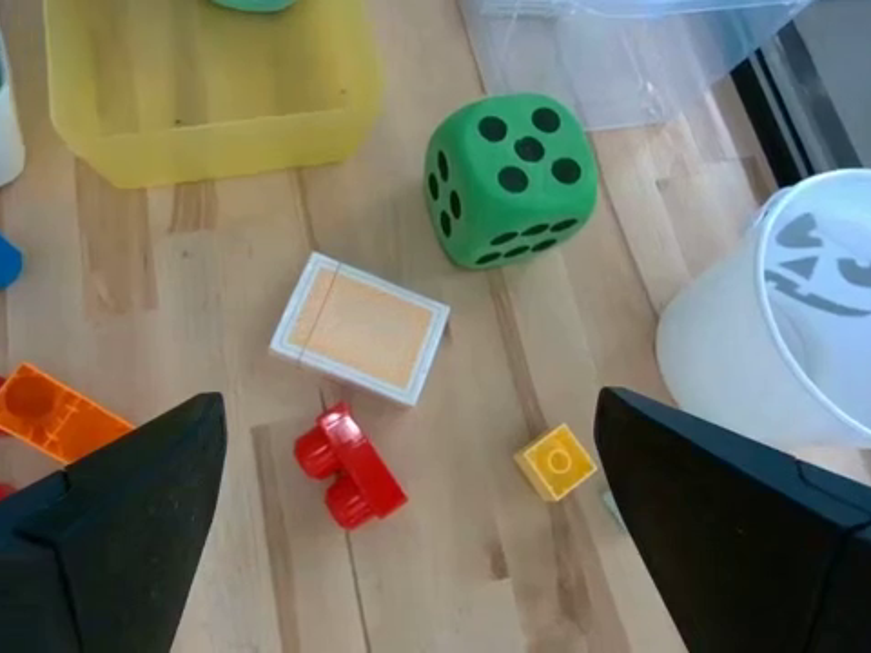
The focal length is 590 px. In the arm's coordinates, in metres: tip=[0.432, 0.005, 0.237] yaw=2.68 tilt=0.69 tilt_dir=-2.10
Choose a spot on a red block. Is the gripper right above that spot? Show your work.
Red block: pixel (338, 454)
Going straight down, the gripper lands at: (367, 491)
Offset right in the image ≈ -0.015 m
Offset up in the image ≈ 0.019 m
Image right, in the arm's axes = (cos(yaw), sin(yaw)) = (cos(2.68), sin(2.68)) = (-0.895, 0.445)
Image up, in the arm's axes = (-sin(yaw), cos(yaw)) = (-0.445, -0.895)
Move = offset right × image right + offset up × image up = -0.015 × (-0.895, 0.445) + 0.019 × (-0.445, -0.895) = (0.005, -0.024) m
New position = tip + move = (0.432, 0.005) + (0.005, -0.024) = (0.437, -0.019) m
Distance to move = √(0.005² + (-0.024)²) = 0.025 m
Lined up (within 0.02 m)? 0.025 ≥ 0.02, so no
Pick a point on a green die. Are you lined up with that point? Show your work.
Green die: pixel (510, 169)
Going straight down, the gripper lands at: (367, 491)
Offset right in the image ≈ 0.074 m
Offset up in the image ≈ 0.165 m
Image right, in the arm's axes = (cos(yaw), sin(yaw)) = (cos(2.68), sin(2.68)) = (-0.895, 0.445)
Image up, in the arm's axes = (-sin(yaw), cos(yaw)) = (-0.445, -0.895)
Move = offset right × image right + offset up × image up = 0.074 × (-0.895, 0.445) + 0.165 × (-0.445, -0.895) = (-0.140, -0.115) m
New position = tip + move = (0.432, 0.005) + (-0.140, -0.115) = (0.292, -0.110) m
Distance to move = √((-0.140)² + (-0.115)²) = 0.181 m
Lined up (within 0.02 m)? 0.181 ≥ 0.02, so no
